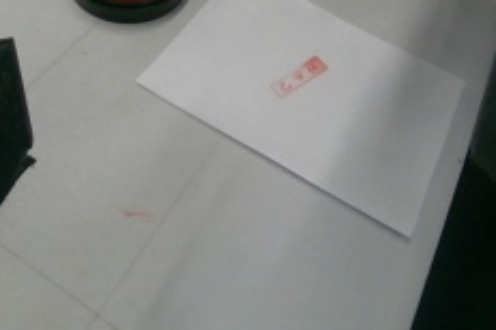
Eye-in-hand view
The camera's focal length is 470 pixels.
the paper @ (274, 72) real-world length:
14.7 cm
